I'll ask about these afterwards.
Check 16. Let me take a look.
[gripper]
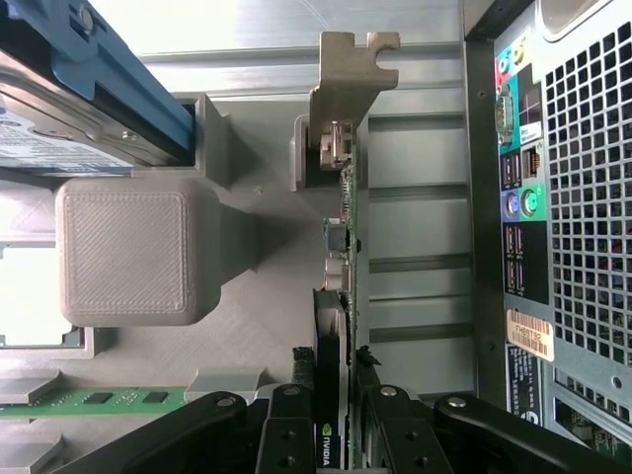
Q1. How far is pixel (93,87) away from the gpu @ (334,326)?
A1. 104 mm.

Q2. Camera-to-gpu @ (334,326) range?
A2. 142 mm.

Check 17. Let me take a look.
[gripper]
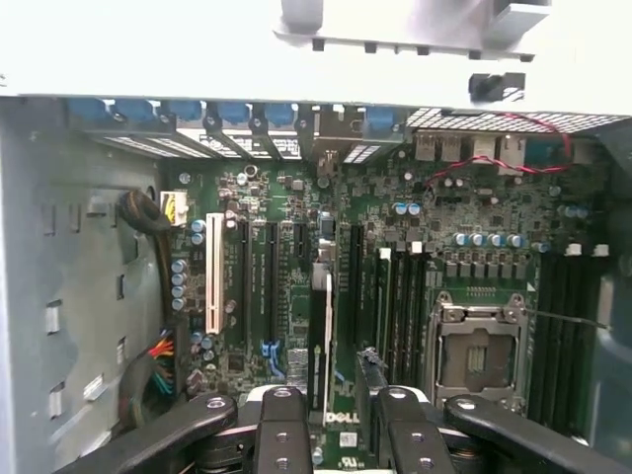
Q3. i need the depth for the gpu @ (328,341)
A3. 216 mm.

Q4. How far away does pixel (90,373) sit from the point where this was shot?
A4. 199 mm.

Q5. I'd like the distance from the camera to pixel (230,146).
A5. 214 mm.

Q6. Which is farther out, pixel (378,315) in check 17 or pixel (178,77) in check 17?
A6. Pixel (378,315) in check 17.

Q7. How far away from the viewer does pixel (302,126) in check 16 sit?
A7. 174 mm.

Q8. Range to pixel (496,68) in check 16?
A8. 199 mm.

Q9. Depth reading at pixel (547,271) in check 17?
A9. 289 mm.

